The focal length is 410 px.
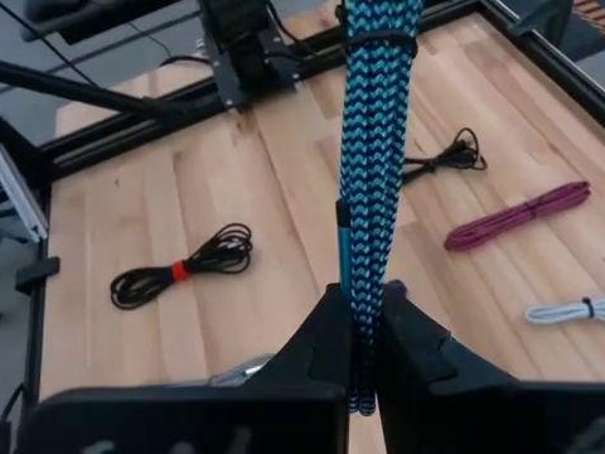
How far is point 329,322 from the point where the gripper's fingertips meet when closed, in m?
0.03

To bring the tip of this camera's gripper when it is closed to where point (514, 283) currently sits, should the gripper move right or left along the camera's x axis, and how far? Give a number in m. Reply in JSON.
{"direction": "right", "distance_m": 0.200}

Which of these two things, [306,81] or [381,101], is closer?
[381,101]

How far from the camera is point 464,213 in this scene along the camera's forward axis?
1.503 ft

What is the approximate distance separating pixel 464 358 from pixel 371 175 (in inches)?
1.53

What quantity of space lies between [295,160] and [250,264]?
16.0 cm

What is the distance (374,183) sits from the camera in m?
0.08

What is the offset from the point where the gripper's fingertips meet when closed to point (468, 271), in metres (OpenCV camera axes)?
(0.159, 0.028, 0.313)

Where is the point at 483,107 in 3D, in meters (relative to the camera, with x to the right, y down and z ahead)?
(0.241, -0.158, 0.532)

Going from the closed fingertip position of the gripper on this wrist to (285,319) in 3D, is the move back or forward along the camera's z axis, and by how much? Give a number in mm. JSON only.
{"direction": "forward", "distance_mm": 335}

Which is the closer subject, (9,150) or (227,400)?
(227,400)

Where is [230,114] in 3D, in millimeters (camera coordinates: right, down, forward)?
(-112, -176, 645)

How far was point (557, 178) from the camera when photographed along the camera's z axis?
1.487 feet

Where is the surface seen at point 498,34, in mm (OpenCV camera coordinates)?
(294, -288, 598)

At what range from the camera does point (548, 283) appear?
1.296ft

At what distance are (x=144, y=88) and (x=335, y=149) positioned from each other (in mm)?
392

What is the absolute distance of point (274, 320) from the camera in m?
0.45

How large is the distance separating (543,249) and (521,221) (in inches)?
1.45

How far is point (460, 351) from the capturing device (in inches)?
2.68

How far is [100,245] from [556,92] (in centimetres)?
63.9

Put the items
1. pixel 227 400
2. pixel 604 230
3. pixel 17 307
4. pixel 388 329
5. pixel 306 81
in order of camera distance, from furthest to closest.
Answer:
pixel 17 307
pixel 306 81
pixel 604 230
pixel 388 329
pixel 227 400

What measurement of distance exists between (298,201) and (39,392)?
1.203ft

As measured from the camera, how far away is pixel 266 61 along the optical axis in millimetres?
617

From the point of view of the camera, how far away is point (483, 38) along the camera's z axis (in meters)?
0.60

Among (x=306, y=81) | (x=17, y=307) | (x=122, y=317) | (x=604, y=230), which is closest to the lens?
(x=604, y=230)

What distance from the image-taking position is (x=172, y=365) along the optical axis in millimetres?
447

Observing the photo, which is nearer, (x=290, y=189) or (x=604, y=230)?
(x=604, y=230)
